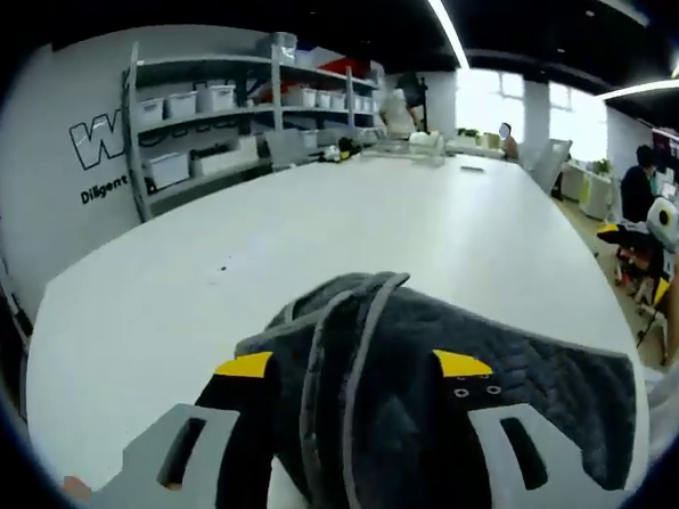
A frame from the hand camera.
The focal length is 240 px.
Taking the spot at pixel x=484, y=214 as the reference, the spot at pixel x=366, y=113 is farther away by 10.6 feet.
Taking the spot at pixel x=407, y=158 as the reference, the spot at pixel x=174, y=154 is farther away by 1.2 feet.
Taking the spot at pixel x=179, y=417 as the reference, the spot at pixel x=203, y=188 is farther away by 7.2 feet.
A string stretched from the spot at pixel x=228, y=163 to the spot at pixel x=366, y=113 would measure 8.9 feet.
